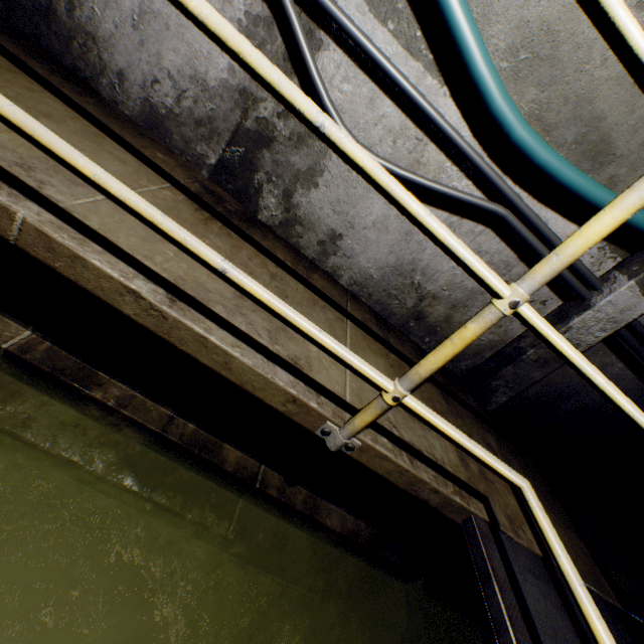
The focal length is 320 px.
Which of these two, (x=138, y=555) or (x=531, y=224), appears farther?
(x=531, y=224)

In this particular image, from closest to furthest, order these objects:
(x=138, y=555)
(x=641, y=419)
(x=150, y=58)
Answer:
(x=641, y=419)
(x=138, y=555)
(x=150, y=58)

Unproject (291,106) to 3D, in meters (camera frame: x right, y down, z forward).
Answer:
(-0.07, -0.49, 0.74)

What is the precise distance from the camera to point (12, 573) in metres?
1.12

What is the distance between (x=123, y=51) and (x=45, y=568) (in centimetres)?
257

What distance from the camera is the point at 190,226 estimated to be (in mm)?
1543

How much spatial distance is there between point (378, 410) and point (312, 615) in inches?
52.0

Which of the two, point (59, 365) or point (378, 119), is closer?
point (59, 365)

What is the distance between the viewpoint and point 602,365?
2.59 meters

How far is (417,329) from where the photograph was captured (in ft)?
8.45

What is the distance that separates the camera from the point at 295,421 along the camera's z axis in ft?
4.07

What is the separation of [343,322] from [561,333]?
1577mm

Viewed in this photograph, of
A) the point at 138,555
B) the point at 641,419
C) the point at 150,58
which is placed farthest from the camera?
the point at 150,58

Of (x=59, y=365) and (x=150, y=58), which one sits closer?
(x=59, y=365)

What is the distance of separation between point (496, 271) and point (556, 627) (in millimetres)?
1897

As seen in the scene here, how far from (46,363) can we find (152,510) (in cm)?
80

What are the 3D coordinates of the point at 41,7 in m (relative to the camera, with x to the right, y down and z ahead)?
(-1.57, -1.77, 1.81)

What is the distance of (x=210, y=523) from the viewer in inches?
59.8

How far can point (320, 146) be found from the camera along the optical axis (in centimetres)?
202

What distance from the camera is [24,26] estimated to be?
186 cm

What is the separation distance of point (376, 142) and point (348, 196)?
1.16ft

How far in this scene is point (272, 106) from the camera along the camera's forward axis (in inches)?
76.4

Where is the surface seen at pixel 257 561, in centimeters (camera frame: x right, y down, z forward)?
(-32, 120, 161)
